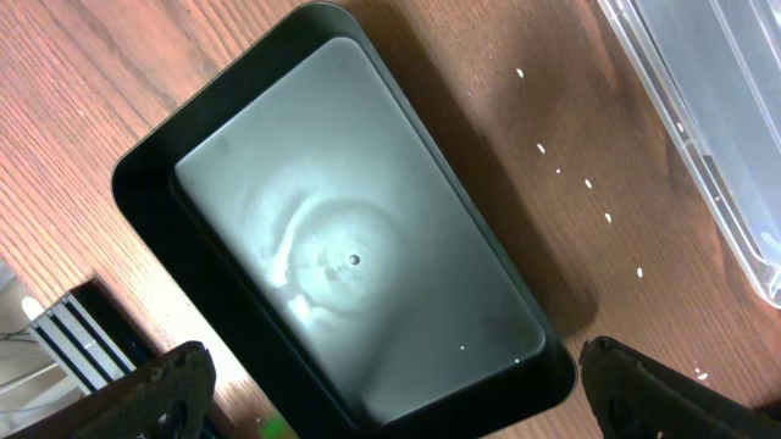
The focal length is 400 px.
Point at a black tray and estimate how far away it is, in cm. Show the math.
Position in the image: (454, 396)
Opposite edges: (222, 338), (460, 185)
Apparent size = √((460 - 222)² + (338 - 185)²) = 283 px
Physical size ≈ 18.7 cm
Depth = focal length × physical size / apparent size = 400 × 18.7 / 283 = 26.4 cm
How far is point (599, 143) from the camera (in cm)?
23.7
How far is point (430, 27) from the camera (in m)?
0.234
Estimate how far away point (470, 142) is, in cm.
24.7
